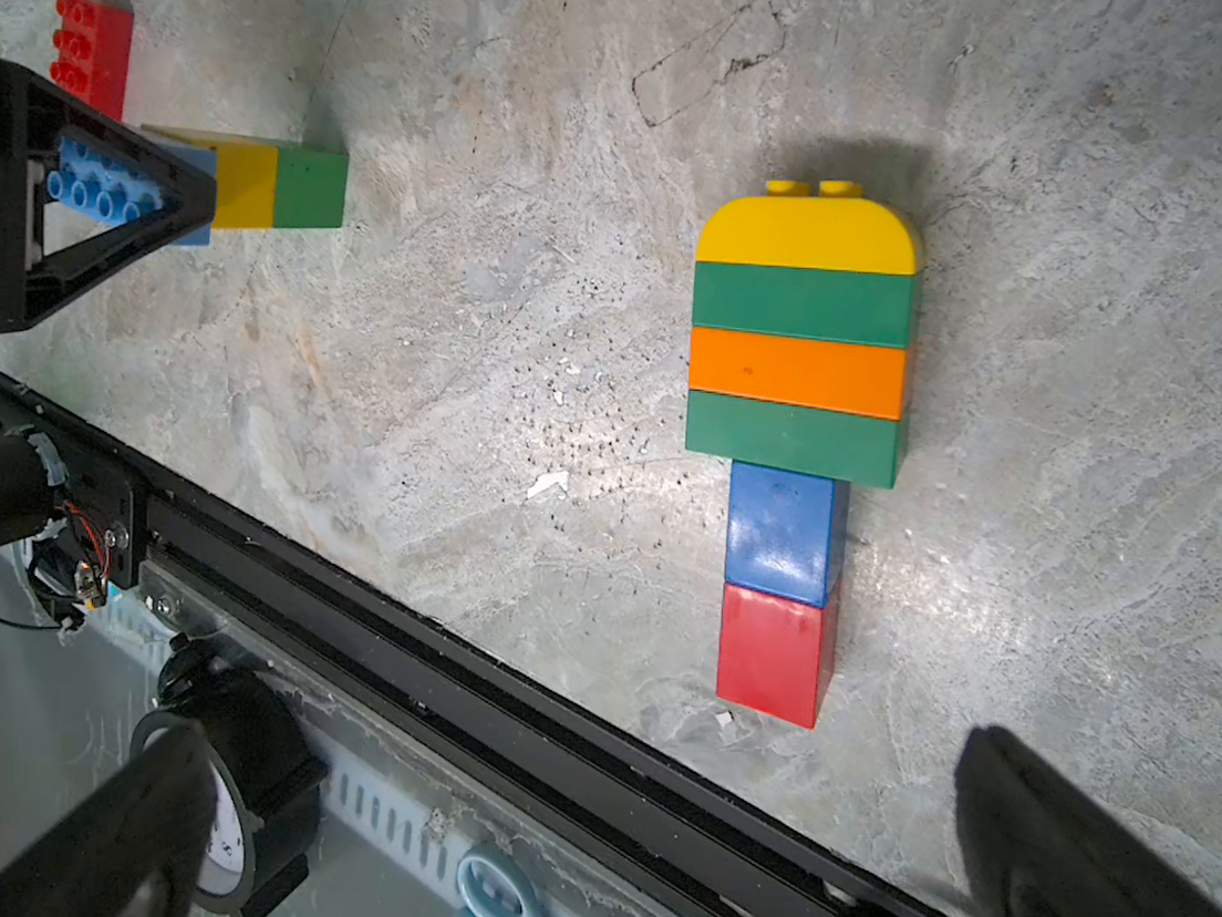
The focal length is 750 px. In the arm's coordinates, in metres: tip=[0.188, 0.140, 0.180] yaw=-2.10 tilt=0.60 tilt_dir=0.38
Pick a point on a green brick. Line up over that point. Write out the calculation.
Green brick: pixel (787, 436)
Spot straight below the gripper: (812, 480)
Error right in the picture ≈ -0.008 m
Error up in the picture ≈ 0.012 m
Picture right, in the arm's axes = (cos(yaw), sin(yaw)) = (cos(-2.10), sin(-2.10)) = (-0.505, -0.863)
Picture up, in the arm's axes = (-sin(yaw), cos(yaw)) = (0.863, -0.505)
Move = error right * picture right + error up * picture up = -0.008 * (-0.505, -0.863) + 0.012 * (0.863, -0.505) = (0.014, 0.001) m
New position = tip + move = (0.188, 0.140) + (0.014, 0.001) = (0.202, 0.141) m
Distance to move = sqrt(0.014^2 + 0.001^2) = 0.014 m
Lined up before moving (within 0.02 m)? 0.014 < 0.02, so yes
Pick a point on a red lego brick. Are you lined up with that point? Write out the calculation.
Red lego brick: pixel (772, 645)
Spot straight below the gripper: (812, 480)
Error right in the picture ≈ -0.011 m
Error up in the picture ≈ -0.052 m
Picture right, in the arm's axes = (cos(yaw), sin(yaw)) = (cos(-2.10), sin(-2.10)) = (-0.505, -0.863)
Picture up, in the arm's axes = (-sin(yaw), cos(yaw)) = (0.863, -0.505)
Move = error right * picture right + error up * picture up = -0.011 * (-0.505, -0.863) + (-0.052) * (0.863, -0.505) = (-0.039, 0.036) m
New position = tip + move = (0.188, 0.140) + (-0.039, 0.036) = (0.149, 0.176) m
Distance to move = sqrt((-0.039)^2 + 0.036^2) = 0.053 m
Lined up (within 0.02 m)? 0.053 >= 0.02, so no
